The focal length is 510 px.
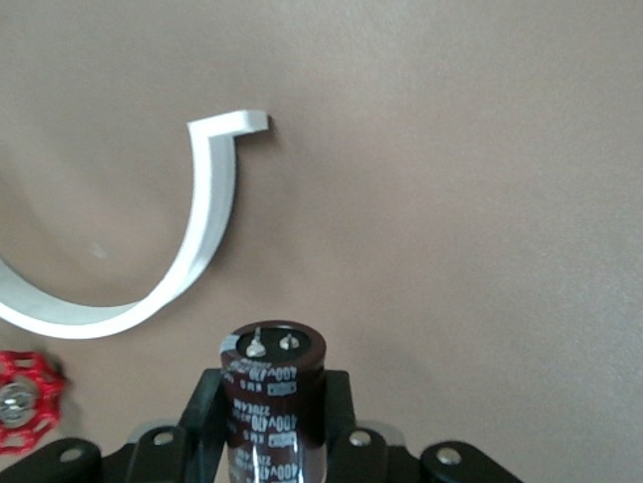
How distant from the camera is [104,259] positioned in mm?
251

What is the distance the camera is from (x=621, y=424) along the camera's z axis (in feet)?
0.707

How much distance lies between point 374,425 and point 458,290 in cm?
9.6

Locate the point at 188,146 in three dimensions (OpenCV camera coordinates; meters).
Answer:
(-0.061, -0.043, 0.228)

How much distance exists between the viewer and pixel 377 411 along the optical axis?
237 mm

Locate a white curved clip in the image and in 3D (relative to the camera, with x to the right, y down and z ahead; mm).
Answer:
(213, 193), at (-45, -20, 208)

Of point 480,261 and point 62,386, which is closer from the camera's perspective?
point 480,261

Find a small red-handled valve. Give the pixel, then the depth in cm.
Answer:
(8,403), 24.5 cm

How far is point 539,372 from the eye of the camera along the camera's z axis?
8.56 inches

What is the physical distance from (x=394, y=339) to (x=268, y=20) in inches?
5.78

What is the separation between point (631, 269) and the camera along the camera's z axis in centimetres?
20.1

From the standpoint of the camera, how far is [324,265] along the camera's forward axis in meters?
0.226

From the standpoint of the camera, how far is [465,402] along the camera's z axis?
22.7cm

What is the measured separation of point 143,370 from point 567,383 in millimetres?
199

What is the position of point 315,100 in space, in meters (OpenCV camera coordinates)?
(-0.003, -0.059, 0.211)

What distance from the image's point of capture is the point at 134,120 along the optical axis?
230mm

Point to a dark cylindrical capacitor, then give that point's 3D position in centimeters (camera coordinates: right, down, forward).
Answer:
(270, 410), at (-1.3, 4.5, 13.5)

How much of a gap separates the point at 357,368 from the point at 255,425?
10.2cm

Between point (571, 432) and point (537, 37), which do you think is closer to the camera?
point (537, 37)

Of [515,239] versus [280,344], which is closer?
[280,344]
